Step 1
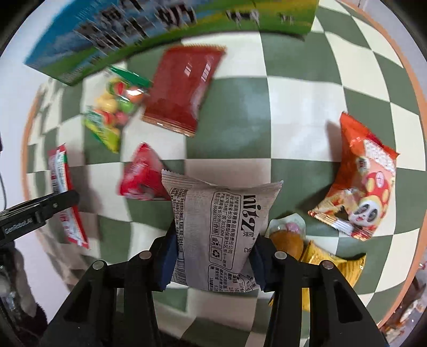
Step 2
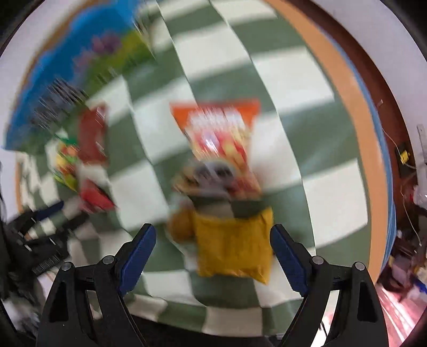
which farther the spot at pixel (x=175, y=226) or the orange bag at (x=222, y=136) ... spot at pixel (x=175, y=226)
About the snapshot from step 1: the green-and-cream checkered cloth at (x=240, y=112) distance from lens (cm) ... 12.3
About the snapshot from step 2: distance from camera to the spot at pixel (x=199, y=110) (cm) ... 14.5
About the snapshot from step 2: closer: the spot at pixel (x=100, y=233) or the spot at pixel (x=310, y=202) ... spot at pixel (x=310, y=202)
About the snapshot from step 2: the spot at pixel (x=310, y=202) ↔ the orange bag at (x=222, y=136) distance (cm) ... 11.5
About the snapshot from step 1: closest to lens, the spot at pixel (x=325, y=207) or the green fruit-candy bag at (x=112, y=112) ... spot at pixel (x=325, y=207)
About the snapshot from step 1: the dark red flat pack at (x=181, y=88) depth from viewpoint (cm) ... 12.8
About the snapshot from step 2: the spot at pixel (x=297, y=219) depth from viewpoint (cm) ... 16.1
